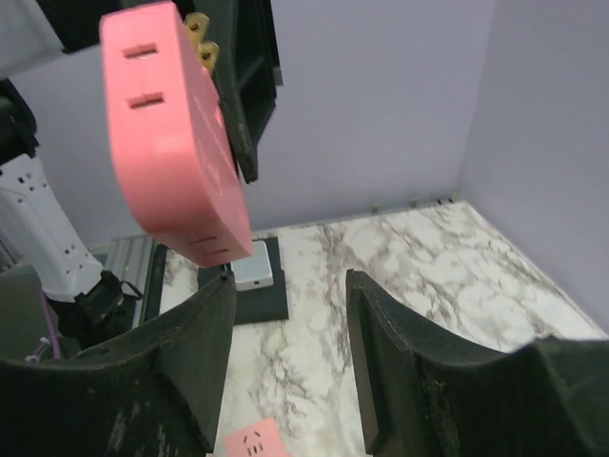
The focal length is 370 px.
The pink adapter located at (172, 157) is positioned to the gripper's left.
